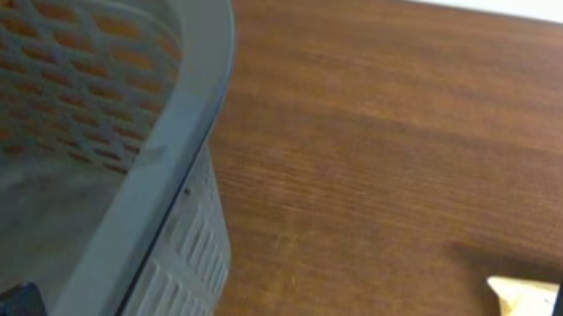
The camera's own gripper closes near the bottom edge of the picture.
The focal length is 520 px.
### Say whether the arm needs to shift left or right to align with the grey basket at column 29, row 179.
left

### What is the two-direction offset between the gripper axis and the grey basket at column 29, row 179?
left: 0.234 m, down: 0.159 m

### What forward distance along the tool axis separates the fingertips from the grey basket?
0.300 m

